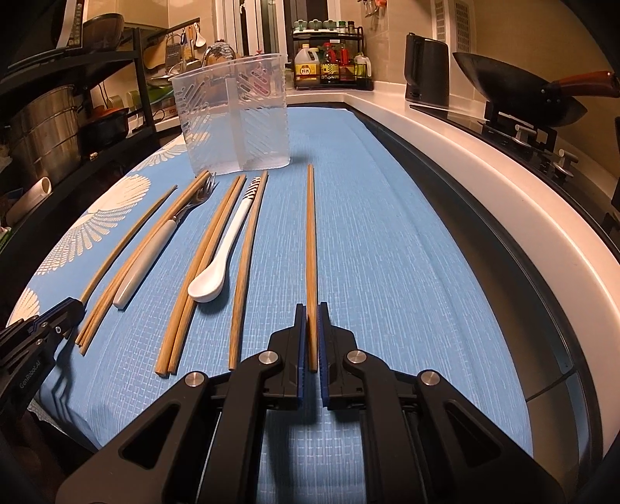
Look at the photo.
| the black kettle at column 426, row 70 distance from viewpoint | 0.497 m |
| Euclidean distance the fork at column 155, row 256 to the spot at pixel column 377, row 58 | 1.246 m |
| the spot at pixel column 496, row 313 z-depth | 0.120 m |
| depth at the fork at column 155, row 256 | 0.168 m |
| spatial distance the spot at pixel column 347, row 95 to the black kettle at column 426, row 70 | 0.301 m |
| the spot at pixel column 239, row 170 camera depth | 0.303 m |
